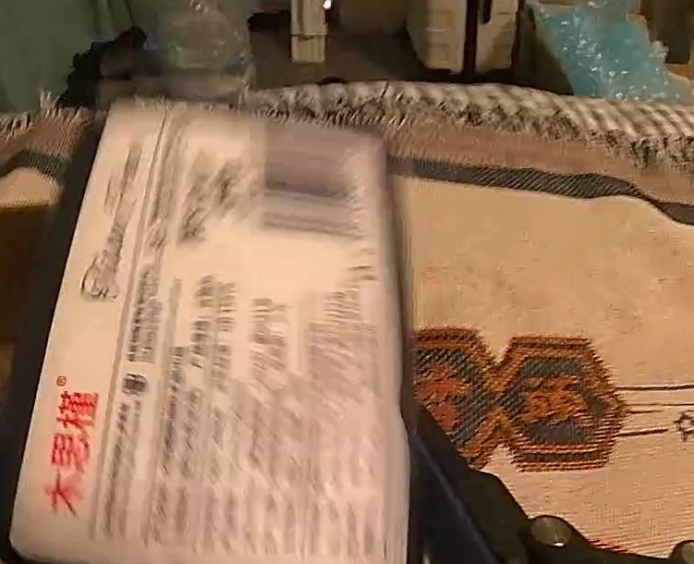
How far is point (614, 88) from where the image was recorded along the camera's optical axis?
3.716 feet

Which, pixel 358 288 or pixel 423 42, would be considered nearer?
pixel 358 288

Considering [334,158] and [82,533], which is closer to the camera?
[82,533]

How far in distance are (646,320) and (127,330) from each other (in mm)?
290

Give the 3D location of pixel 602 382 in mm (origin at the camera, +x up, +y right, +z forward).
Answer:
(-51, 133, 269)

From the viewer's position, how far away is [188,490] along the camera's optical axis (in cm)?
8.0

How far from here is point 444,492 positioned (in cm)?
8.8

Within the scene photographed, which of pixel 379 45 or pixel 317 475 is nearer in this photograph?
pixel 317 475

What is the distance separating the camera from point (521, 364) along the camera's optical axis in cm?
27.5

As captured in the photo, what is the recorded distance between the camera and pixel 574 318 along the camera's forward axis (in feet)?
0.957

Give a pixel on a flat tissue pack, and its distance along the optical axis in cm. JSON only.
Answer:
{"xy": [223, 359], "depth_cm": 8.9}

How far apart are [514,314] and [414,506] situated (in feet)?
0.703

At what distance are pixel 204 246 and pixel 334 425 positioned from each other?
37 millimetres

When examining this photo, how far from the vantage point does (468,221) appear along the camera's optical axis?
326 mm

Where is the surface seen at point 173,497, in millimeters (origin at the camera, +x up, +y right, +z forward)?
(-33, -25, 79)

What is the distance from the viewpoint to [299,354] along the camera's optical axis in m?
0.093

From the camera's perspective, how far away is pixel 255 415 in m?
0.088

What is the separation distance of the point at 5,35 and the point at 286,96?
4.451ft
